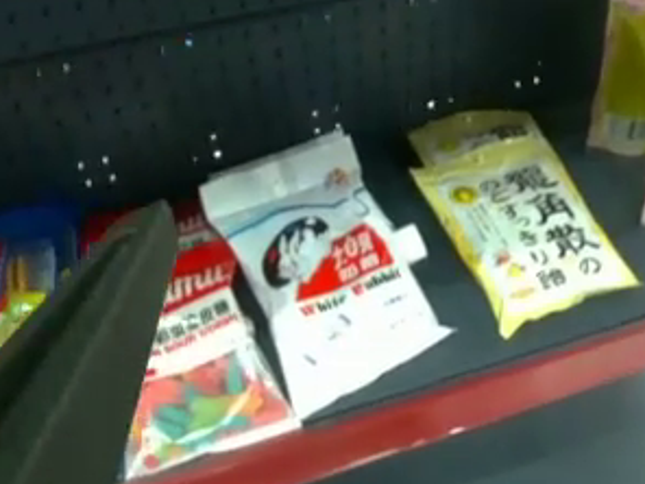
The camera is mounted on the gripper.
**Question:** Can you see a yellow-green bag?
**Answer:** Yes

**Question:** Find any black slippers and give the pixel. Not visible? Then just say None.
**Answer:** None

